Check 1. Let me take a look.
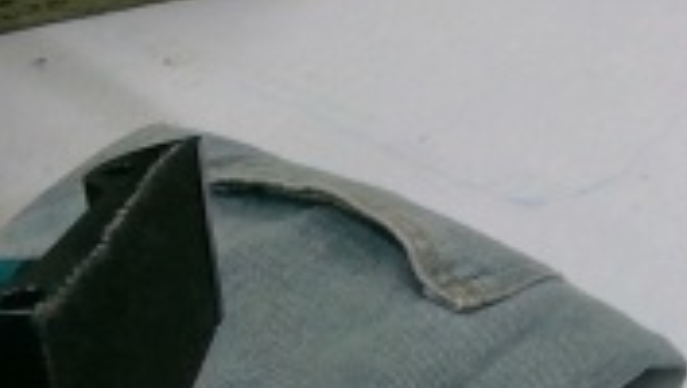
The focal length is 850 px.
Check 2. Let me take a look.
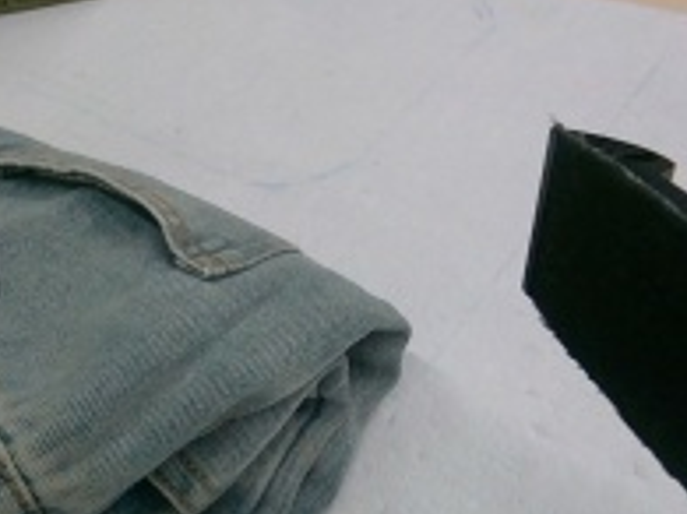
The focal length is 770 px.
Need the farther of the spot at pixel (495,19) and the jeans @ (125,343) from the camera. spot at pixel (495,19)
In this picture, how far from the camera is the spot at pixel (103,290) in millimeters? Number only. 177
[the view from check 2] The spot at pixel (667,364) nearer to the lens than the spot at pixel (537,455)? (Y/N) Y
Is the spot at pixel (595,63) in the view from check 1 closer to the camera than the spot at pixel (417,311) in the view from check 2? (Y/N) N
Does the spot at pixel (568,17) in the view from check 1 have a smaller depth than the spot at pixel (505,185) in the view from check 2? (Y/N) N
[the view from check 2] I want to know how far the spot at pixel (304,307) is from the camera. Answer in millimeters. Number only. 181
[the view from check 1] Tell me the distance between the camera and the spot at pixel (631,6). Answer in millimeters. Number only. 373
